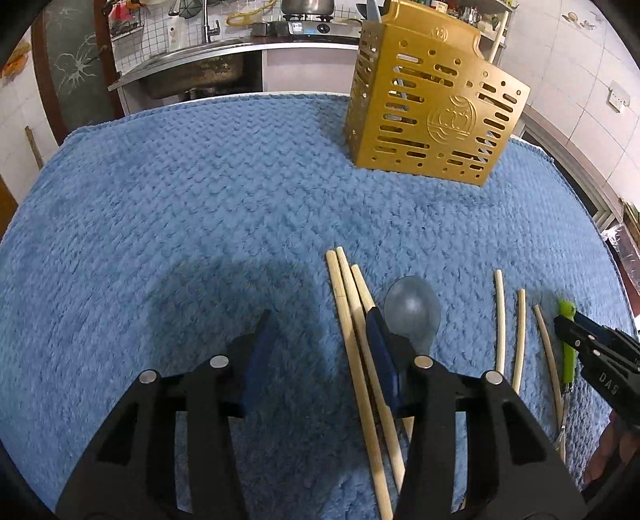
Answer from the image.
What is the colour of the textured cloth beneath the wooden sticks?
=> The textured cloth is blue.
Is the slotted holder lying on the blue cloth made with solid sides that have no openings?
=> No, the sides of the holder have many slotted openings.
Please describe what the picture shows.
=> The picture shows a kitchen in which a textured blue cloth holds a gold slotted holder, several wooden sticks and a grey spoon, with black gripper jaws in the foreground.
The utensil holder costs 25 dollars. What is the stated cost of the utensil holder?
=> The stated cost of the utensil holder is 25 dollars.
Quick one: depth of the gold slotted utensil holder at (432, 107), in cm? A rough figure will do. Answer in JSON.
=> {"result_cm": 16}
